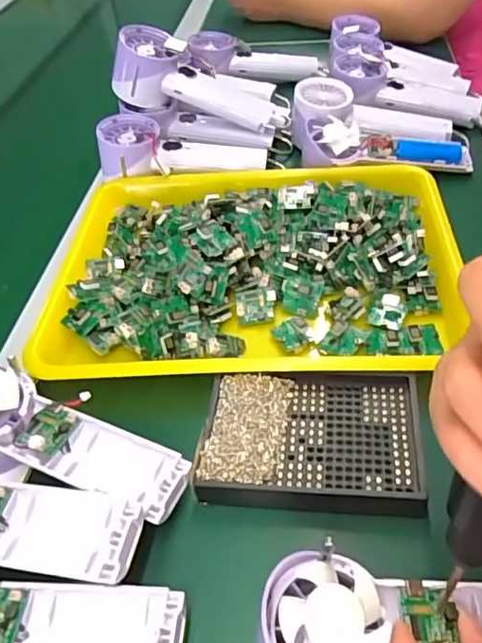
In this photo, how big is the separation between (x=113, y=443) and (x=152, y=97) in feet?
1.24

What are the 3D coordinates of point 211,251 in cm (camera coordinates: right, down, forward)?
(-2.3, -5.8, 44.6)

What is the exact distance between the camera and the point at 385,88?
1.973 feet

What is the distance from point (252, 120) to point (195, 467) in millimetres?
382

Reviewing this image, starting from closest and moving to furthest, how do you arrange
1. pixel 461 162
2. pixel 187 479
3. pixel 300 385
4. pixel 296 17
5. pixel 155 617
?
pixel 155 617 < pixel 187 479 < pixel 300 385 < pixel 461 162 < pixel 296 17

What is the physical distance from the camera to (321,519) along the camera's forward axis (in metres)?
0.33

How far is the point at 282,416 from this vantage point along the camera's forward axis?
1.205 feet

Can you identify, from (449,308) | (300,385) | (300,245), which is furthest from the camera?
(300,245)

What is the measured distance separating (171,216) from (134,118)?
0.436 feet

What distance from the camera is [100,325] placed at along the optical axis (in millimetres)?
436

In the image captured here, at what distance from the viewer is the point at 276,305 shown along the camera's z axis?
1.450 ft

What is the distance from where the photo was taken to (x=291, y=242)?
473mm

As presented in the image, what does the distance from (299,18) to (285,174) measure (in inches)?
18.68

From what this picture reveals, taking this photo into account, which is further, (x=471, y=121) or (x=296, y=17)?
(x=296, y=17)

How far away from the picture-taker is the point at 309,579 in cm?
26.1

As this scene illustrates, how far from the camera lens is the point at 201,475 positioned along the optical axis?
1.116ft

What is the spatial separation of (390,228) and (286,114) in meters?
0.20

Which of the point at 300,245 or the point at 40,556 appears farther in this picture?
the point at 300,245

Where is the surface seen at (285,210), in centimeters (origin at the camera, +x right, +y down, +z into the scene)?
(4.0, -9.9, 47.9)

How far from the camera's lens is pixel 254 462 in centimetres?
34.6

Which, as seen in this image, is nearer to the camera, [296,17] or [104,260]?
[104,260]

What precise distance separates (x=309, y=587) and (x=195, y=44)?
648mm

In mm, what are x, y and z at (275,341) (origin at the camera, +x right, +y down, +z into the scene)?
(27, 14, 420)
